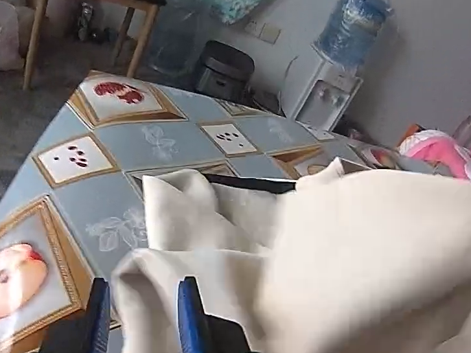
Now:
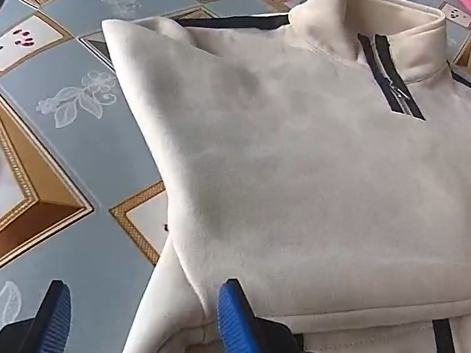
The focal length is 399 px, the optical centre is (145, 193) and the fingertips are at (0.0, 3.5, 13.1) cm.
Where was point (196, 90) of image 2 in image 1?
[205, 253]
